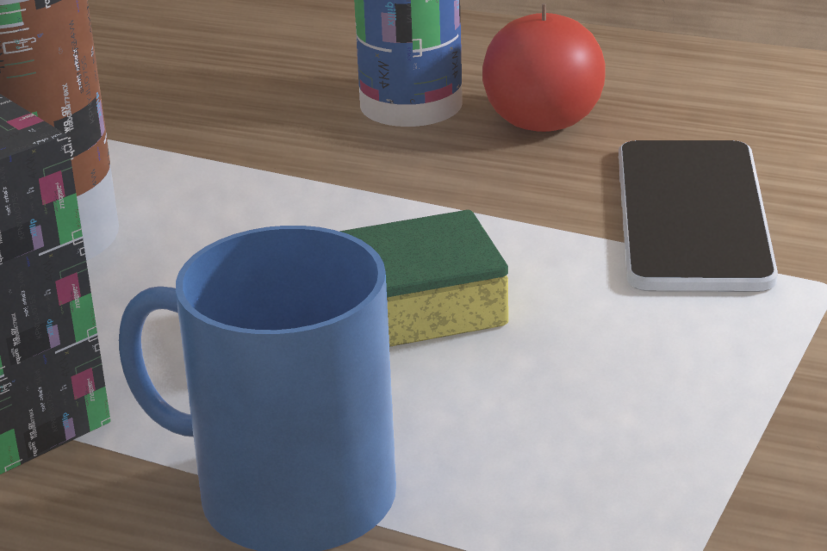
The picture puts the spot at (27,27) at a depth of 881 millimetres.
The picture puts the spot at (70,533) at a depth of 761 millimetres.
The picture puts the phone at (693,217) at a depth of 962 millimetres.
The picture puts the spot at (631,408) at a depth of 825 millimetres.
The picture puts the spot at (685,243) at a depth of 939 millimetres.
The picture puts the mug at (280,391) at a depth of 700 millimetres.
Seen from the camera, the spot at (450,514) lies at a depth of 763 millimetres.
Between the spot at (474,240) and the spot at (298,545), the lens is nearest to the spot at (298,545).
